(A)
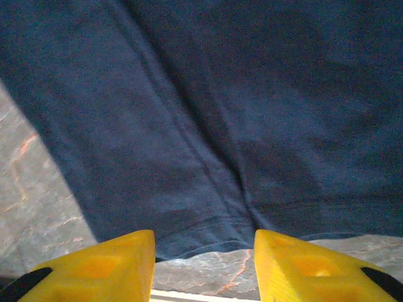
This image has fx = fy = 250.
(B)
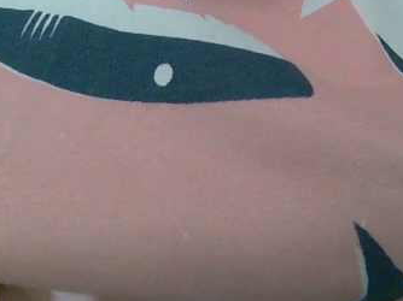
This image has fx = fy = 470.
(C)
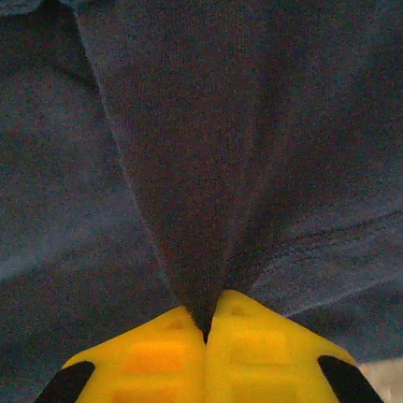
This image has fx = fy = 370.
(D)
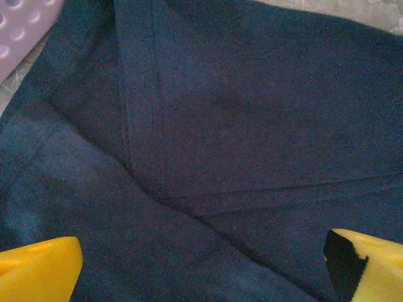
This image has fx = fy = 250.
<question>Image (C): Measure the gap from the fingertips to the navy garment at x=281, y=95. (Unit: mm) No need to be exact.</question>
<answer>66 millimetres</answer>
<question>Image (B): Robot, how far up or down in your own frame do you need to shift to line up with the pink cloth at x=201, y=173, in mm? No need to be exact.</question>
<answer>up: 29 millimetres</answer>
